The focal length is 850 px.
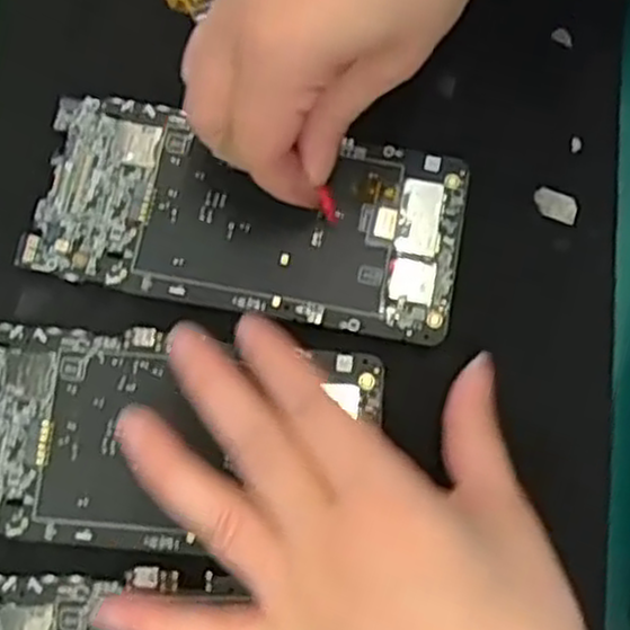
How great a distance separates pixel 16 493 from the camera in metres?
0.294

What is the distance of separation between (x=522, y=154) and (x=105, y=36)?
0.169 m

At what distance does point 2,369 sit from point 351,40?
168 millimetres

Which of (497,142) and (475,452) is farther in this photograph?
(497,142)

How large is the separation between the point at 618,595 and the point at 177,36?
26.8 cm

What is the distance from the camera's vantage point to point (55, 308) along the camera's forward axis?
1.012 feet

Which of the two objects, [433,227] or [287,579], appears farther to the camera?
[433,227]

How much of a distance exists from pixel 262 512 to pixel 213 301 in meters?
0.089

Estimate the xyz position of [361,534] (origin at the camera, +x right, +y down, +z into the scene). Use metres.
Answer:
(0.012, 0.059, 0.233)

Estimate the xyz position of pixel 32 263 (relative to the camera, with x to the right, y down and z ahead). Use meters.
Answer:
(-0.103, -0.019, 0.309)

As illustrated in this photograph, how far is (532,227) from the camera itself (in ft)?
1.064

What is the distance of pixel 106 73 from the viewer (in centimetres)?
32.6

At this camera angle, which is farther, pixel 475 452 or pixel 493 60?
pixel 493 60

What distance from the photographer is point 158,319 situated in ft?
1.013

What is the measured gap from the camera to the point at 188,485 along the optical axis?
0.255 meters

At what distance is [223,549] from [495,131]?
0.187 meters

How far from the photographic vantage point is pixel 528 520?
0.256m

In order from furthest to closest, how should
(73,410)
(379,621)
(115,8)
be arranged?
1. (115,8)
2. (73,410)
3. (379,621)

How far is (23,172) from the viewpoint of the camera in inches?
12.61

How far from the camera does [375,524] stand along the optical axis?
0.758 feet

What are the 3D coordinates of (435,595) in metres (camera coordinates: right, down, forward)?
(0.031, 0.073, 0.227)

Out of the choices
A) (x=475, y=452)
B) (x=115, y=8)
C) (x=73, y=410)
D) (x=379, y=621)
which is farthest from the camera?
(x=115, y=8)

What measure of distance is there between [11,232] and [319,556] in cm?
16.8
